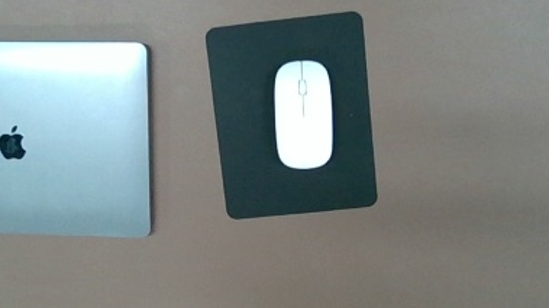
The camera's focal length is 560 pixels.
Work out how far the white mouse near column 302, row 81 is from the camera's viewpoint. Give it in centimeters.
Roughly 57.4 centimeters
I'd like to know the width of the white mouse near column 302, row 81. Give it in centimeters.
Roughly 5.8 centimeters
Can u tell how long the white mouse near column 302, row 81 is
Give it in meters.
Roughly 0.111 meters
